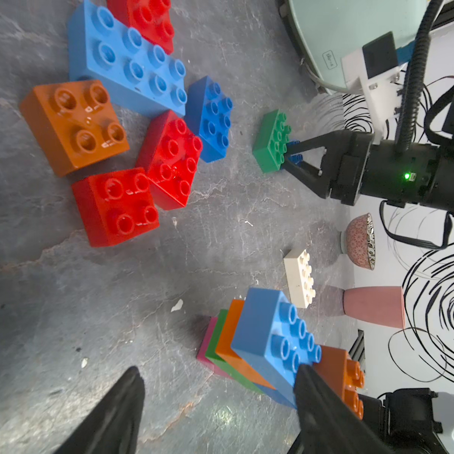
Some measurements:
[request] Edge to edge, how wide is the orange brick at pixel (67, 112) in mm? Tell me briefly.
[reply] 36 millimeters
[request] Does the blue brick at pixel (141, 76) or the green brick at pixel (269, 147) sit farther from the camera? Tell me briefly.
[reply] Farther: the green brick
[request] At what distance from the camera does the orange brick at pixel (67, 112) appear in mm? Tell me briefly.
[reply] 104 millimeters or so.
